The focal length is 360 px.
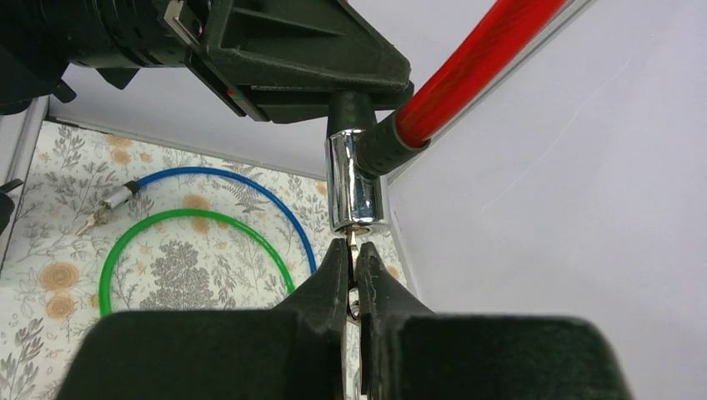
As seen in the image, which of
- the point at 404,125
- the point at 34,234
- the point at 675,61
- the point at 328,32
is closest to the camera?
the point at 404,125

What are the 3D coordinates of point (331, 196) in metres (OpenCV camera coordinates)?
(-0.010, -0.003, 0.146)

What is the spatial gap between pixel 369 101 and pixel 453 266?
2.296 ft

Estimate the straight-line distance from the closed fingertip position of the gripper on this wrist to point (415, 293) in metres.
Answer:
0.74

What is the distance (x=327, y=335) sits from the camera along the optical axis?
4.4cm

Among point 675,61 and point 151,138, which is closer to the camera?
point 675,61

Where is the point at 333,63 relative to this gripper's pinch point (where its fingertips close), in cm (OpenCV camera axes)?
(-0.9, -7.9, 0.6)

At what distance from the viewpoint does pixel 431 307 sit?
0.83 meters

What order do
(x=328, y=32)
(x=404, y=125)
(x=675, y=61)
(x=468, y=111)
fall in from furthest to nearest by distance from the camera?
(x=468, y=111) → (x=675, y=61) → (x=328, y=32) → (x=404, y=125)

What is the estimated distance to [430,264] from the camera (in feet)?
2.79

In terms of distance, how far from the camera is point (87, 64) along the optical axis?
0.21 metres

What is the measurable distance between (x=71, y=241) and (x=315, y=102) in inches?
19.48

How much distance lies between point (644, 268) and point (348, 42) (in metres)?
0.61

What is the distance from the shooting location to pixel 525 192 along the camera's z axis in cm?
69.8

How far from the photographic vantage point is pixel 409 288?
2.805 feet

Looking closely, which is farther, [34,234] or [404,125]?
[34,234]

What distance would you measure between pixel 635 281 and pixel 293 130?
0.67 meters

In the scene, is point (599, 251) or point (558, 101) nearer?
point (599, 251)

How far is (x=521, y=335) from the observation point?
3.3cm

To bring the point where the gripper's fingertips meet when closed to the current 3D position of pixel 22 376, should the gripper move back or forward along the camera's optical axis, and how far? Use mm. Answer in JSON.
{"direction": "forward", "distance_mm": 243}

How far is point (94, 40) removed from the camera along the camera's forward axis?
194mm

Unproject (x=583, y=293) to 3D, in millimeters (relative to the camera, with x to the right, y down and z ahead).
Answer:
(378, 150, 597)

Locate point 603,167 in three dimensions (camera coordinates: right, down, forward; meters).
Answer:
(0.413, -0.061, 0.599)

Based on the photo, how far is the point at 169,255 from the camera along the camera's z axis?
55.8cm

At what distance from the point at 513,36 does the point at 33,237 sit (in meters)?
0.60

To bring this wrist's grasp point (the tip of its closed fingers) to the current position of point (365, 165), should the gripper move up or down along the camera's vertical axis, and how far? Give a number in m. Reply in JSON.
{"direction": "up", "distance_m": 0.033}

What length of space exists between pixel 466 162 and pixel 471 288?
27.7 cm
